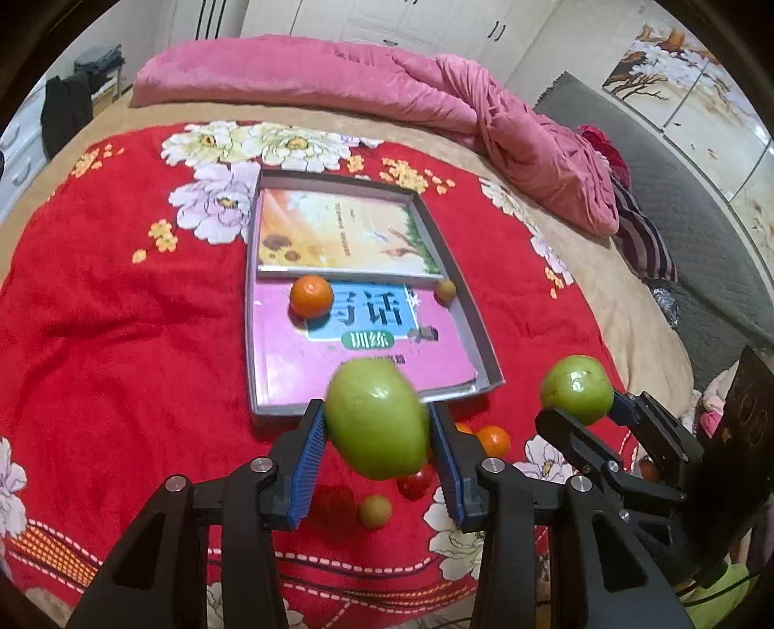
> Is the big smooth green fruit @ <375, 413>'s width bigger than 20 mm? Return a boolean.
True
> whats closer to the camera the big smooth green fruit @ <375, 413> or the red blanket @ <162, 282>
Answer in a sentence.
For the big smooth green fruit @ <375, 413> versus the red blanket @ <162, 282>, closer to the camera is the big smooth green fruit.
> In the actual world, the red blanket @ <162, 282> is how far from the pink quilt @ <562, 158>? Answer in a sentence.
The distance from the red blanket @ <162, 282> to the pink quilt @ <562, 158> is 839 mm.
